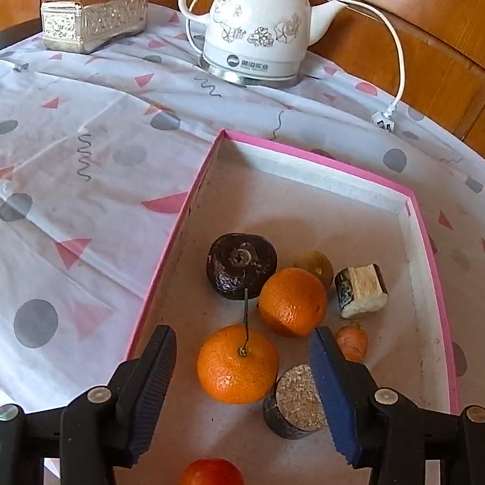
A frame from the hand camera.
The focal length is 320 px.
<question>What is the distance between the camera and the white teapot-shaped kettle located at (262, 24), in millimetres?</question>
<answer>337</answer>
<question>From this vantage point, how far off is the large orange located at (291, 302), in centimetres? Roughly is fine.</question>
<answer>17</answer>
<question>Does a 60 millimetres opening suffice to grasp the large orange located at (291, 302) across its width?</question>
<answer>yes</answer>
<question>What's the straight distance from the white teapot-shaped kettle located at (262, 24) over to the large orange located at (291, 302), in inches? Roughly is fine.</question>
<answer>14</answer>
